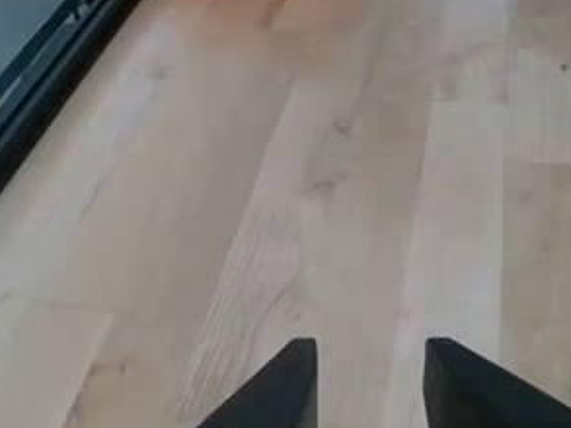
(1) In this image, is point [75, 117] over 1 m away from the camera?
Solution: no
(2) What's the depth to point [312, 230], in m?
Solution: About 0.342 m.
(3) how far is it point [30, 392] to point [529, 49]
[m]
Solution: The distance is about 0.370 m.
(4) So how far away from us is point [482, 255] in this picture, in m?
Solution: Maybe 0.316 m.
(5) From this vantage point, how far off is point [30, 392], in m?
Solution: 0.294 m from the camera.
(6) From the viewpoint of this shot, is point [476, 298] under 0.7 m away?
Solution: yes
